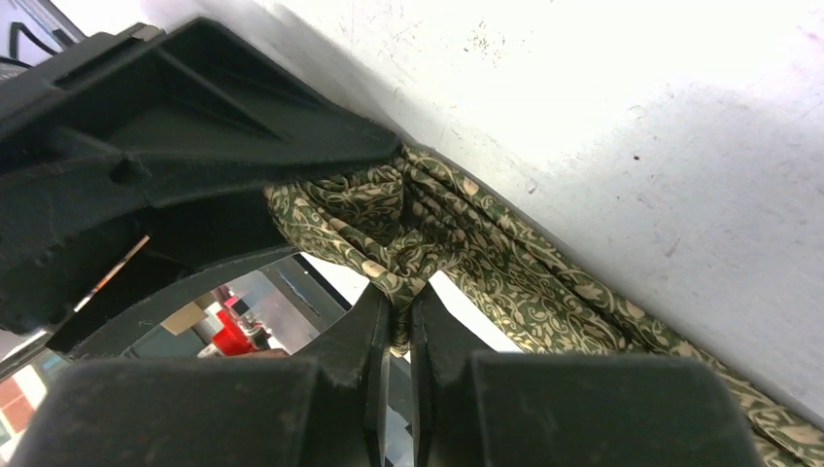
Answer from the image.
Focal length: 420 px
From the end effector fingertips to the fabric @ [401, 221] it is 3 cm.
